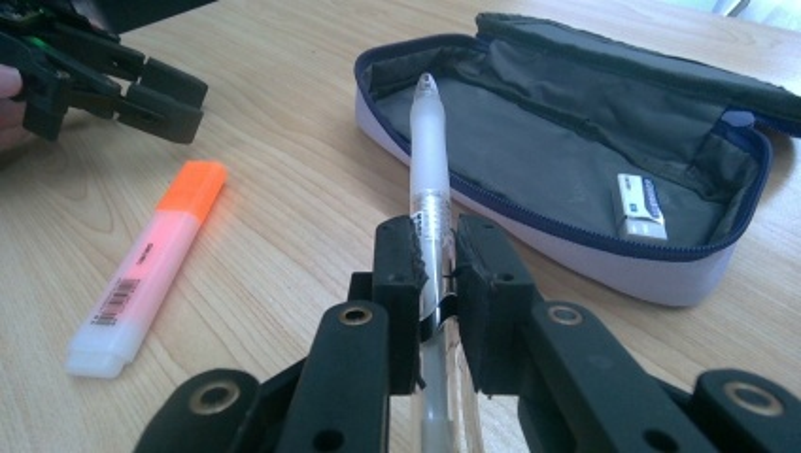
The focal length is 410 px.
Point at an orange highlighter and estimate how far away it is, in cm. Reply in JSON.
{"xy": [106, 342], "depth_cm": 16.3}
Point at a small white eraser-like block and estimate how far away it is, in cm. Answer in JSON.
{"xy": [641, 219], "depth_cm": 19.1}
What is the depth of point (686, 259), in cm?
15.1
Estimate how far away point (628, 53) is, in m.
0.267
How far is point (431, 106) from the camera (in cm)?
14.5
